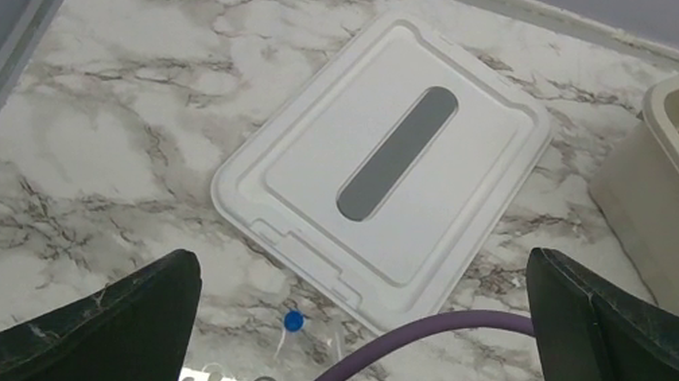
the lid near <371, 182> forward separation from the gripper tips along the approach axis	251 millimetres
